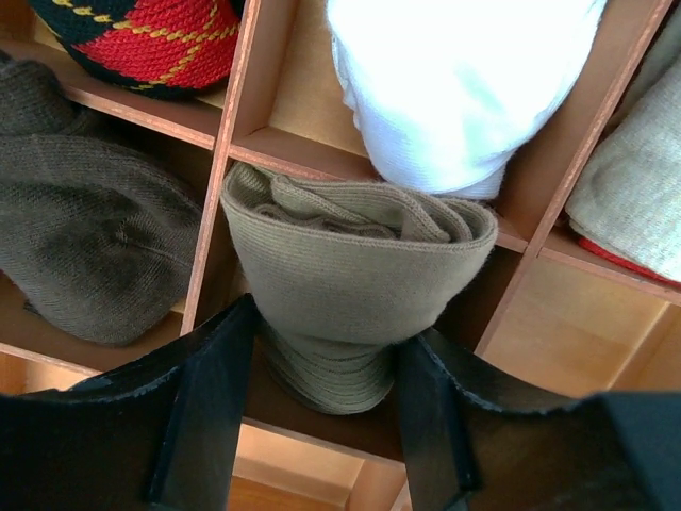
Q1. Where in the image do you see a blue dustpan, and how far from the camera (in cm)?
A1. I can't spot any blue dustpan.

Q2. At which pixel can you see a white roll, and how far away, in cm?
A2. (459, 85), 8.9 cm

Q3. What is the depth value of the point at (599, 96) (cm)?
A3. about 9.0 cm

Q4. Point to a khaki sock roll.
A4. (356, 265)

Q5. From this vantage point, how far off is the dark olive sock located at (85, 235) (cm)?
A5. about 12.8 cm

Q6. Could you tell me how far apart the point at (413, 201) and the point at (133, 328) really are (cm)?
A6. about 10.6 cm

